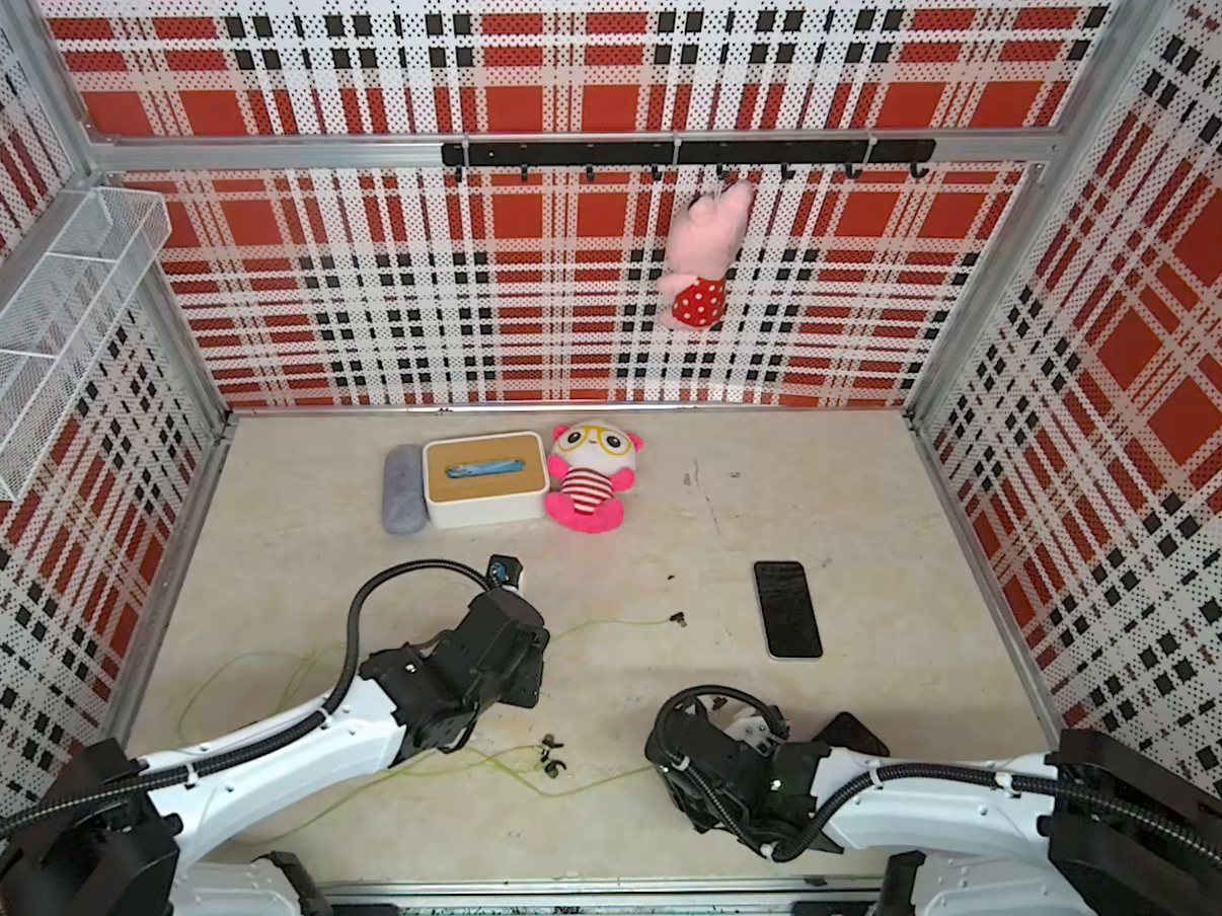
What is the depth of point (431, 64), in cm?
84.9
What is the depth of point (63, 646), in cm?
88.2
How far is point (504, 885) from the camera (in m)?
0.801
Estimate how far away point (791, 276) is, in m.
1.097
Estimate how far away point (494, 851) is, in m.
0.814
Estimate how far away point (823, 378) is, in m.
1.248
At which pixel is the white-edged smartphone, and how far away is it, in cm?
(774, 580), 99.4 cm
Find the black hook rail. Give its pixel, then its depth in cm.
(518, 155), 90.1 cm
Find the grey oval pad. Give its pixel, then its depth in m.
(405, 511), 1.070 m
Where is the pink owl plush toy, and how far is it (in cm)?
(594, 462), 108.1 cm
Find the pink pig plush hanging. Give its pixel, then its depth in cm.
(705, 232), 92.7 cm
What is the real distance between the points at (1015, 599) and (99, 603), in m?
1.242
